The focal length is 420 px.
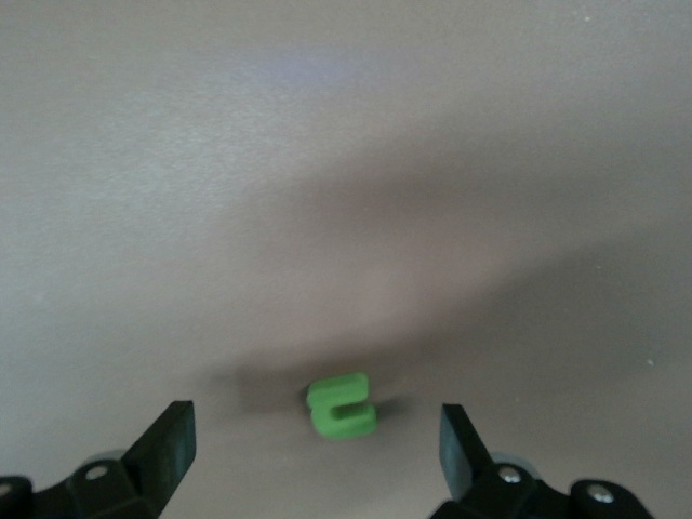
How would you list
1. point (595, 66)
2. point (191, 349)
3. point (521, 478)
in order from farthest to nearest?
point (191, 349), point (595, 66), point (521, 478)

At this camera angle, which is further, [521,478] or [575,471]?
[575,471]

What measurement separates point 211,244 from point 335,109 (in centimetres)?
6.8

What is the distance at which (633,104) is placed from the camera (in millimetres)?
143

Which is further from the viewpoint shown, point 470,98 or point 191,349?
point 191,349

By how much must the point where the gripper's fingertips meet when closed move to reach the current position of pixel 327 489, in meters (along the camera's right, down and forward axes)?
(0.001, 0.039, 0.016)

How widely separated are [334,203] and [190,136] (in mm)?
57

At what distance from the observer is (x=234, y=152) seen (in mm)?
152

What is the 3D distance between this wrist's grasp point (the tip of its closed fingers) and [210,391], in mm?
47

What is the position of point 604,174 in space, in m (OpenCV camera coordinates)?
(0.092, -0.031, 0.149)

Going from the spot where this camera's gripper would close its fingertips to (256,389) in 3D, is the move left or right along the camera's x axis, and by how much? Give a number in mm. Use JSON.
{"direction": "left", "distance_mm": 27}

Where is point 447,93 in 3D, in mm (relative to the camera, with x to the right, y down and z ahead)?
(34, -58, 145)

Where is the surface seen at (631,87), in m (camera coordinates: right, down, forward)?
(0.097, -0.060, 0.142)

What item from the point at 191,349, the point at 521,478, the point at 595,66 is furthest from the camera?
the point at 191,349

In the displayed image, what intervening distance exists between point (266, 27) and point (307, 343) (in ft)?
0.38

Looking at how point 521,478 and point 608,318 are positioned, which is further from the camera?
point 608,318

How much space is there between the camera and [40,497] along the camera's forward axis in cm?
10.4

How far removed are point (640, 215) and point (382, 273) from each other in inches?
3.80

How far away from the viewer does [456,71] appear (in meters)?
0.14

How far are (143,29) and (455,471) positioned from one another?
17.9cm

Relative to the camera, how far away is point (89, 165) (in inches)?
6.09

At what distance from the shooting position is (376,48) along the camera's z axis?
14.3cm

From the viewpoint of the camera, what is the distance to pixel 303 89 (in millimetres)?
146

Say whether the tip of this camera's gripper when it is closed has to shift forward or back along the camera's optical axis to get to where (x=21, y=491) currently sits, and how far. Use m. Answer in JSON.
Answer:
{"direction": "back", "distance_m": 0.064}

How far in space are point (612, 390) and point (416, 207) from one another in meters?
0.11

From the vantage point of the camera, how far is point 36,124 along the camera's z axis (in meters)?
0.15

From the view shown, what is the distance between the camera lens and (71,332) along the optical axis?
169 millimetres
